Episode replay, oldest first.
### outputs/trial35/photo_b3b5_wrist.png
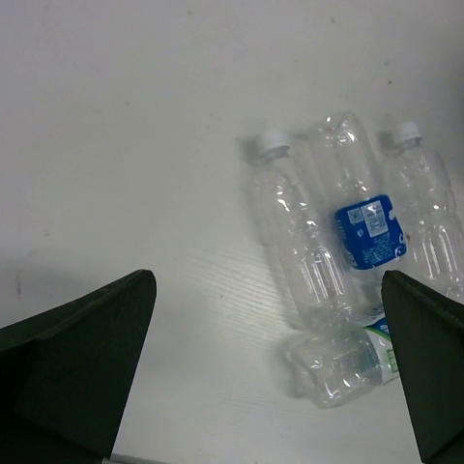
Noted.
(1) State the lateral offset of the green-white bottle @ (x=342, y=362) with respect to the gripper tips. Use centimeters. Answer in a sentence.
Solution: Measured left/right from the fingertips, the green-white bottle @ (x=342, y=362) sits 6.5 cm right.
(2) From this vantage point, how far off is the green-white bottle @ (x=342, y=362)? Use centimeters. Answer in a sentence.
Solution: Measured from the camera, the green-white bottle @ (x=342, y=362) is 36.6 cm away.
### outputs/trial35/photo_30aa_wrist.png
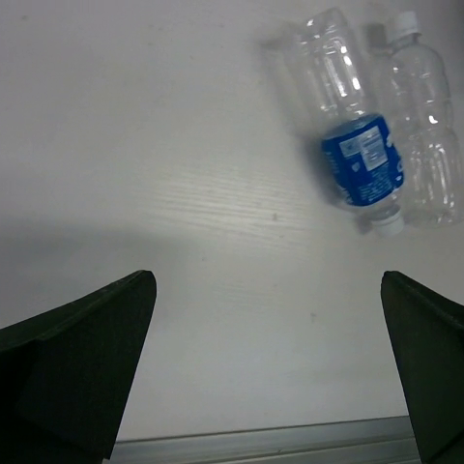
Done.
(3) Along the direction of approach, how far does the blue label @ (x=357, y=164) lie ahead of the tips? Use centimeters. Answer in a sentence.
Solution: Looking down the gripper's axis, the fingertips are behind the blue label @ (x=357, y=164) by 17.4 cm.
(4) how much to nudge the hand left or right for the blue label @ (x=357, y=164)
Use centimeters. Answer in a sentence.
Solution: Compared with the fingertips, the blue label @ (x=357, y=164) sits off to the side by 7.1 cm right.
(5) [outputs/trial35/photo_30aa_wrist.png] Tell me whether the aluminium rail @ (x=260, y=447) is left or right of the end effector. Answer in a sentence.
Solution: Compared with the jaws, the aluminium rail @ (x=260, y=447) is off to the left.
